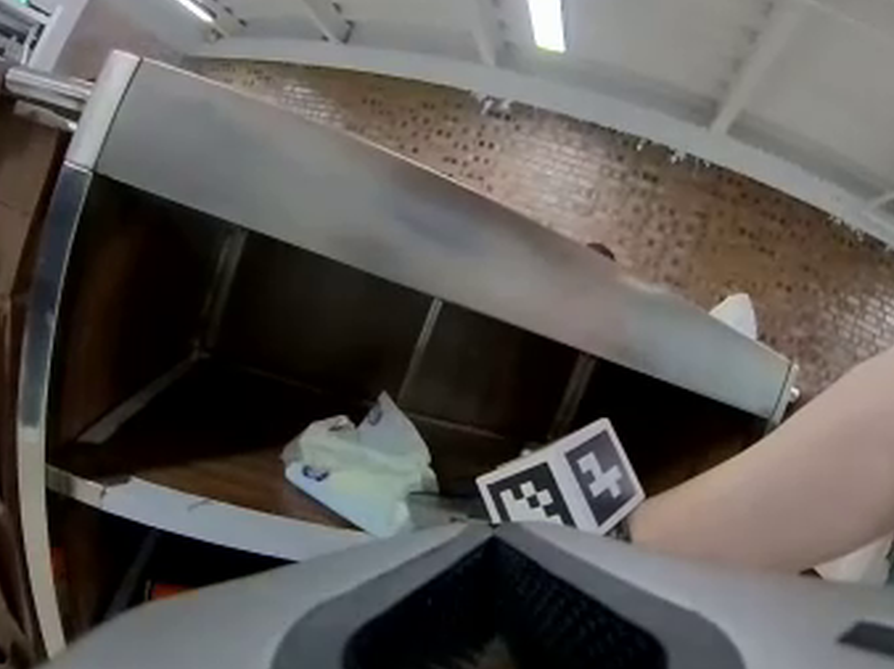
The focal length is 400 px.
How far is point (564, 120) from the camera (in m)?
2.420
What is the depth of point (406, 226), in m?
0.255
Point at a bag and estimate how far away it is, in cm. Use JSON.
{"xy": [355, 464], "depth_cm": 37.3}
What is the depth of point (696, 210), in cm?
220.8
